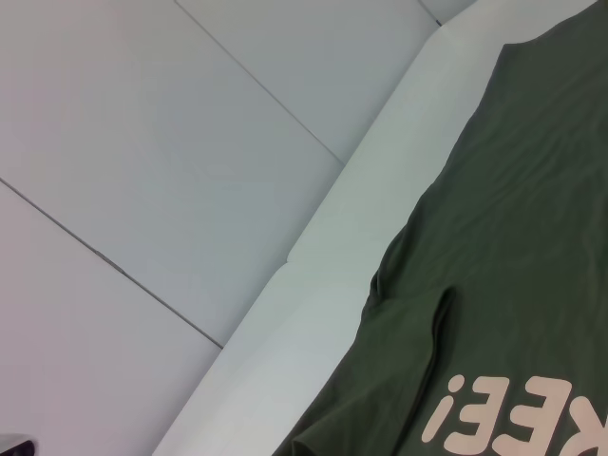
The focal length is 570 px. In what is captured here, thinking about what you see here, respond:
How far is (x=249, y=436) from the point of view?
0.60 metres

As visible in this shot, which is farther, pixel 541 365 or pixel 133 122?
pixel 133 122

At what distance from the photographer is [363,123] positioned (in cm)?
104.8

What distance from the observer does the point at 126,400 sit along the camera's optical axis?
0.80 meters

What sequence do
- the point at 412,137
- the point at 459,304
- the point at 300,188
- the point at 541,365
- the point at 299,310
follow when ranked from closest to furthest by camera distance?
the point at 541,365 → the point at 459,304 → the point at 299,310 → the point at 412,137 → the point at 300,188

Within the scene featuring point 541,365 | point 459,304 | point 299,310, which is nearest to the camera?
point 541,365

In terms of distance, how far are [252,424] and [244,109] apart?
1.706 feet

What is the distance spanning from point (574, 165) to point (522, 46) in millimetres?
285

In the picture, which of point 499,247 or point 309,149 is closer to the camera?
point 499,247

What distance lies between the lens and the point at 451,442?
363 mm

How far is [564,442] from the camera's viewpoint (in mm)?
301

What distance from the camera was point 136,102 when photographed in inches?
33.60

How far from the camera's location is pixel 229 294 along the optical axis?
2.929 ft

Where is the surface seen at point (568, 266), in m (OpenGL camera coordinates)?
(0.172, -0.024, -0.386)

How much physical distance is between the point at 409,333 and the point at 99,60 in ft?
2.05

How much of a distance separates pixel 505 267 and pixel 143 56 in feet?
2.13

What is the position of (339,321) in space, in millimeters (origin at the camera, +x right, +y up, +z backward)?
(32, -98, -613)

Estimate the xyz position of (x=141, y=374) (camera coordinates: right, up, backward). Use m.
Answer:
(-0.237, -0.204, -0.816)

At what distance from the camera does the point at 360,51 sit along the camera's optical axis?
1.06 metres

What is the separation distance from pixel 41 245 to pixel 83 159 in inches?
5.19

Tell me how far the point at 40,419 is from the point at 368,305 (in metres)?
0.48

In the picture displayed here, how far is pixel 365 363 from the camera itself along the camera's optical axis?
0.49 m

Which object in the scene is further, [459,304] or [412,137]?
[412,137]
